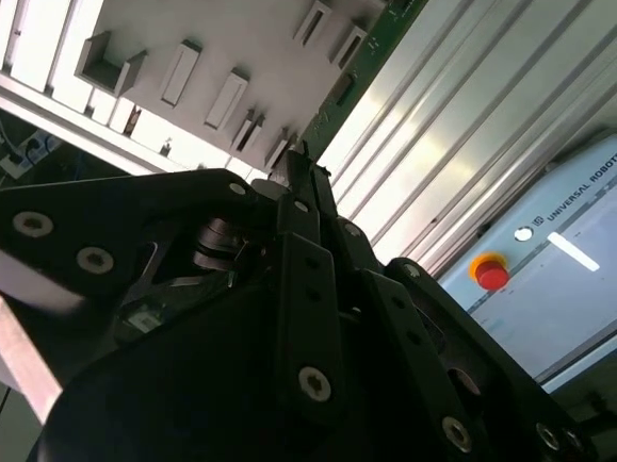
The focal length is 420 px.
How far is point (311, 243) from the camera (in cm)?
10.5
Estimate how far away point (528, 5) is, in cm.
33.8
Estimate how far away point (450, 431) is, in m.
0.066
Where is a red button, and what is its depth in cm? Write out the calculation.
Pixel: (492, 276)
Edges: (477, 282), (504, 269)
Size in the image = sqrt((504 - 477)^2 + (282 - 269)^2) = 30 px
Real size: about 2.8 cm
Distance = focal length * real size / size in the image = 420 * 2.8 / 30 = 39.2 cm
